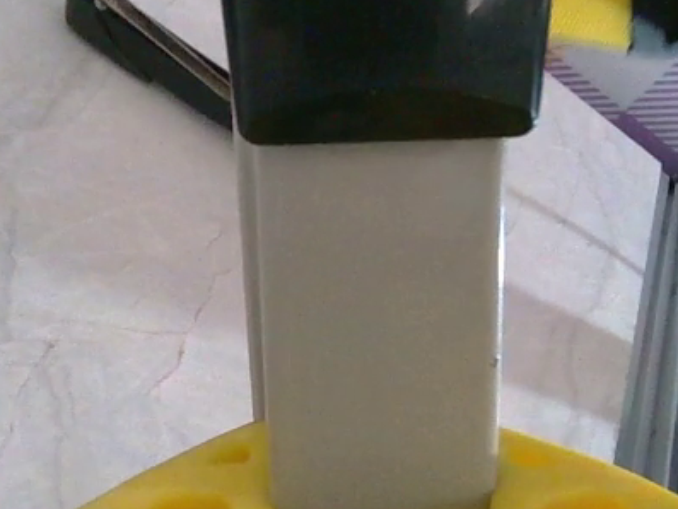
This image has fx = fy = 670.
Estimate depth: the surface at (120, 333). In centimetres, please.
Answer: ~30.4 centimetres.
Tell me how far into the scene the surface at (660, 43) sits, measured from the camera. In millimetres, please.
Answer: ~137 millimetres.
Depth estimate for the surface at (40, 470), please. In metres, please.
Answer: ~0.263 metres.
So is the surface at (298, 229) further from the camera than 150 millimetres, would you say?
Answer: Nope.
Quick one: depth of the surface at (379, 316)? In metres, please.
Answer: ~0.067 metres.
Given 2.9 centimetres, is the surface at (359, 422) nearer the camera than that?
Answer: Nope.
